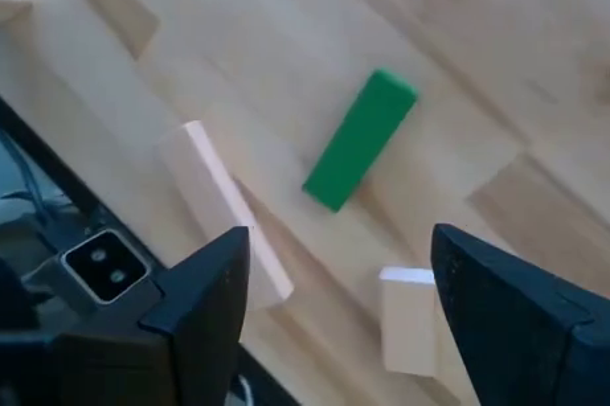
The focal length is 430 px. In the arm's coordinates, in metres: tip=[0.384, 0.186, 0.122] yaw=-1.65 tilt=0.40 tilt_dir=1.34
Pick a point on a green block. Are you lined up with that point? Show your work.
Green block: at (359, 140)
Spot straight below the gripper: (419, 140)
Offset right in the image ≈ -0.027 m
Offset up in the image ≈ 0.000 m
Image right, in the arm's axes = (cos(yaw), sin(yaw)) = (cos(-1.65), sin(-1.65)) = (-0.079, -0.997)
Image up, in the arm's axes = (-sin(yaw), cos(yaw)) = (0.997, -0.079)
Move = offset right × image right + offset up × image up = -0.027 × (-0.079, -0.997) + 0.000 × (0.997, -0.079) = (0.002, 0.027) m
New position = tip + move = (0.384, 0.186) + (0.002, 0.027) = (0.386, 0.213) m
Distance to move = √(0.002² + 0.027²) = 0.027 m
Lined up (within 0.02 m)? 0.027 ≥ 0.02, so no
